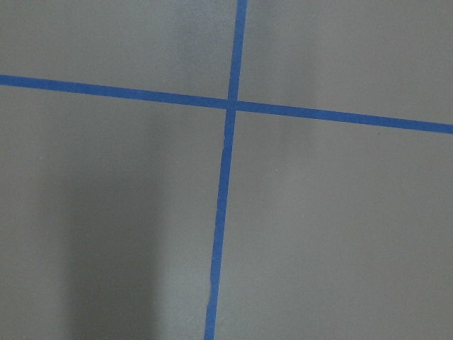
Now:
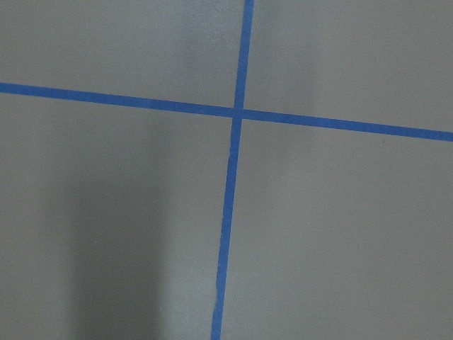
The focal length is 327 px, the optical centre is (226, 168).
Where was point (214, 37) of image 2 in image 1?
[207, 28]
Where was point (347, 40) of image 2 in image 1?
[343, 30]
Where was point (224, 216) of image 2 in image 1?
[218, 209]
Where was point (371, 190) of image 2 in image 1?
[367, 183]
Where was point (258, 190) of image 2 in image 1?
[253, 183]
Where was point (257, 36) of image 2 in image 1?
[252, 26]
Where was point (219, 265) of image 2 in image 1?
[213, 258]
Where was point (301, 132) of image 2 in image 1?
[297, 124]
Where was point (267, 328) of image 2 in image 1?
[261, 322]
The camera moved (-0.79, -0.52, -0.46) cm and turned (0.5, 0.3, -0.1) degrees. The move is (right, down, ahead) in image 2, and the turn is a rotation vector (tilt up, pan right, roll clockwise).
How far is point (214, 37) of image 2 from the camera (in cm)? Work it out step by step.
Same point in image 1: (207, 28)
Lens distortion: small
Without the rotation = (207, 28) rotated by (-0.5, -0.3, 0.1) degrees = (206, 31)
Shift in x = 206 - 214 = -8 px, too small to triangulate
Estimated depth: about 34.5 cm
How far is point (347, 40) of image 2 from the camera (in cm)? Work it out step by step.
Same point in image 1: (343, 30)
Lens distortion: small
Without the rotation = (343, 30) rotated by (-0.5, -0.3, 0.1) degrees = (341, 34)
Shift in x = 341 - 347 = -6 px, too small to triangulate
Estimated depth: about 35.5 cm
